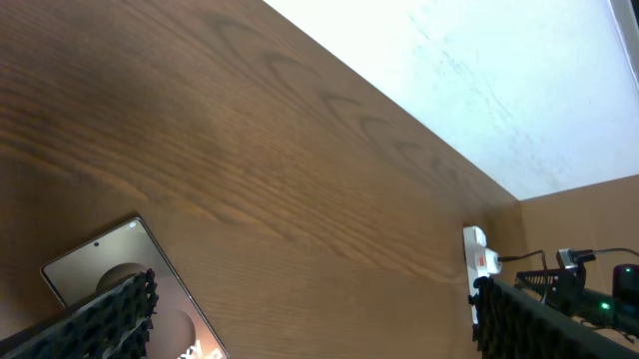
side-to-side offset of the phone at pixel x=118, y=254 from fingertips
left by 6.8 in
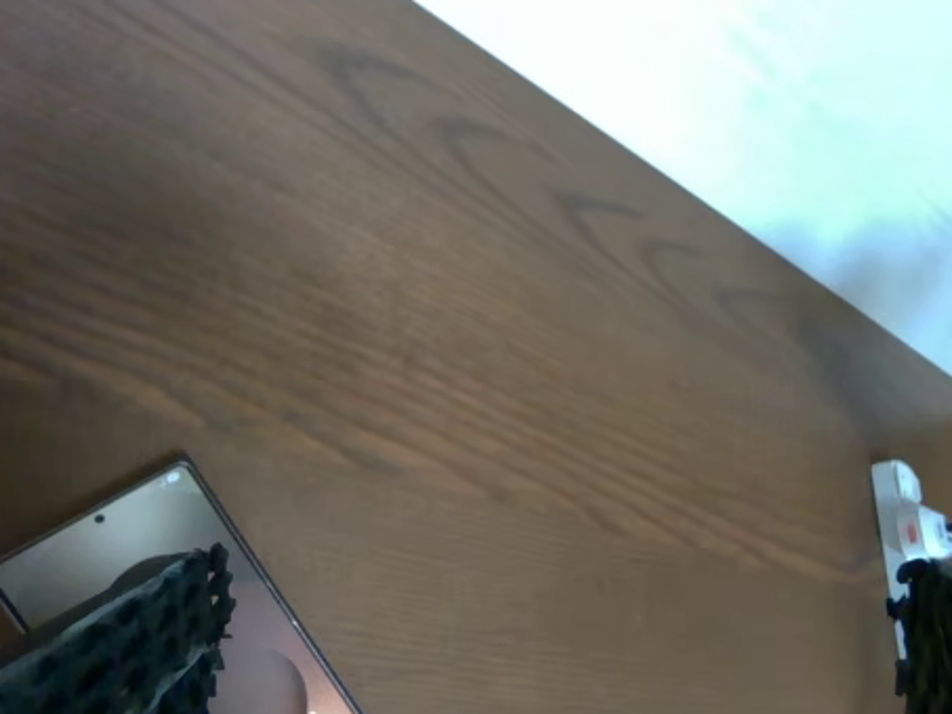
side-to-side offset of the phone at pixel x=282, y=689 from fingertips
left by 5.1 in
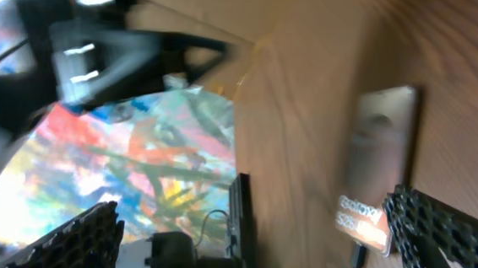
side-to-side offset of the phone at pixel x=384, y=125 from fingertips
right by 5.9 in
